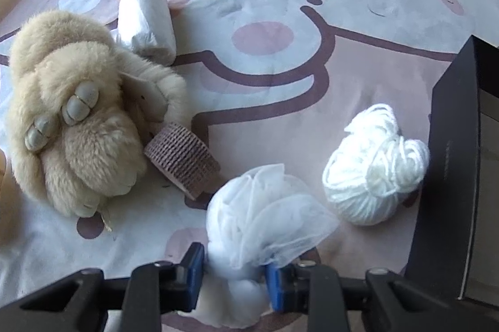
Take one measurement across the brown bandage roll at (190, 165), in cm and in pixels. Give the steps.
True size ≈ 4.2 cm
Endpoints: (157, 132), (209, 184)
Size in the image = √((209 - 157)² + (184 - 132)²) = 74 px
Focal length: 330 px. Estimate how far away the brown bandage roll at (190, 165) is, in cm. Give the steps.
Depth = focal length × true size / size in the image = 330 × 4.2 / 74 = 18.7 cm
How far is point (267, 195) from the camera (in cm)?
12.6
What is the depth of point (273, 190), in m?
0.127
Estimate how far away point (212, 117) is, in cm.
23.2
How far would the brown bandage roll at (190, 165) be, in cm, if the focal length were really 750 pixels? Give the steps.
Depth = focal length × true size / size in the image = 750 × 4.2 / 74 = 42.6 cm
